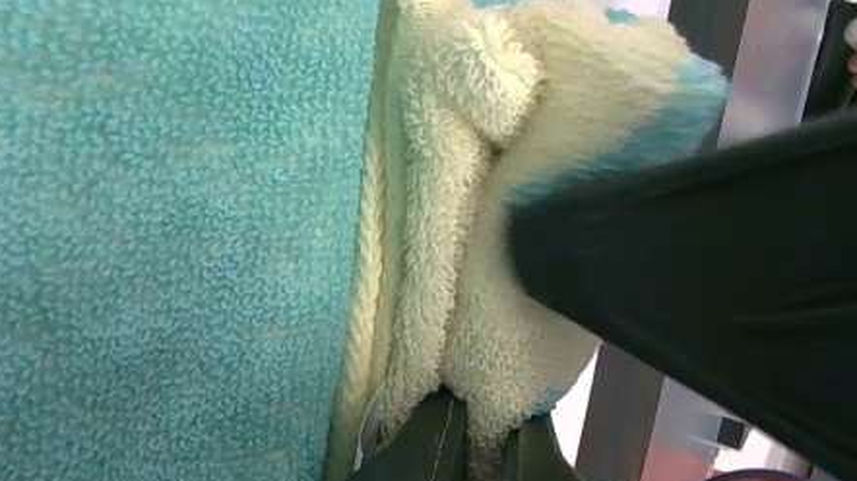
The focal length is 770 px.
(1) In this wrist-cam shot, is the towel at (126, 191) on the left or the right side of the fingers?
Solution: Left, as far as I can tell.
